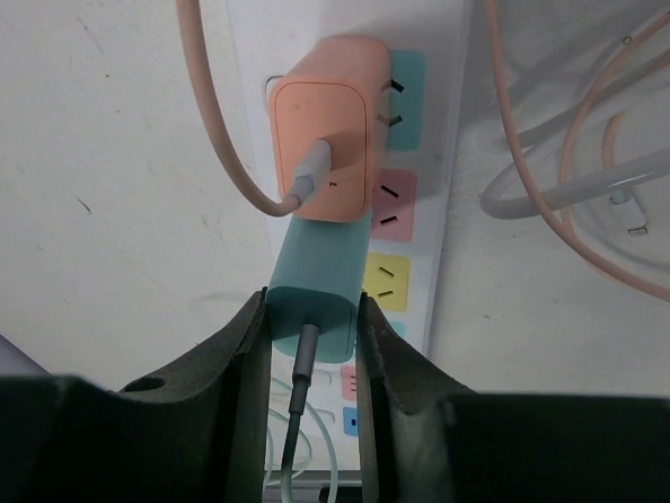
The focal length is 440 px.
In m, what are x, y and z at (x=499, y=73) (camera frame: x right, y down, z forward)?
(0.059, -0.064, 0.158)

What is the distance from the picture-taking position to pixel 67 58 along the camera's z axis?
7.97 inches

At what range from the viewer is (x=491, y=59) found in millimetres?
159

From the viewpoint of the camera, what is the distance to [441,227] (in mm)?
182

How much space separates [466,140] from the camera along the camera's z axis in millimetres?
181

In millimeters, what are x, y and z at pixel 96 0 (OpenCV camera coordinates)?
(-99, -104, 182)

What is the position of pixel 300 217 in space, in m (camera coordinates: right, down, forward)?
(-0.011, -0.011, 0.138)

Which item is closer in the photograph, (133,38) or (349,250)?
(349,250)

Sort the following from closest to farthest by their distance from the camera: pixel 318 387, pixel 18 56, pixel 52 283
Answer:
pixel 18 56, pixel 318 387, pixel 52 283

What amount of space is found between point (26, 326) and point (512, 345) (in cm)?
39.0

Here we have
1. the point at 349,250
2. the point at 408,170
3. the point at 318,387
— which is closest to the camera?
the point at 349,250

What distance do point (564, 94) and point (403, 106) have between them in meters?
0.06

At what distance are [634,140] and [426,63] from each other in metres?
0.09

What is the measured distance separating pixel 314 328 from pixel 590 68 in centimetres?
13.2

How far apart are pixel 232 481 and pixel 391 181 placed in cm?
12.0

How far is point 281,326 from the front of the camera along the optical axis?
0.13 metres

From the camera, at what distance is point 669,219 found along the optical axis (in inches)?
7.08

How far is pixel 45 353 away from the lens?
0.40m

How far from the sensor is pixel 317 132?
0.12 meters

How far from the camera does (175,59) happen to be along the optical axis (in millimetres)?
190

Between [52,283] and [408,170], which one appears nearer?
[408,170]

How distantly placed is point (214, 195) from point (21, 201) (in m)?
0.14

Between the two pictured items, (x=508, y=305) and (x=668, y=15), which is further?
(x=508, y=305)
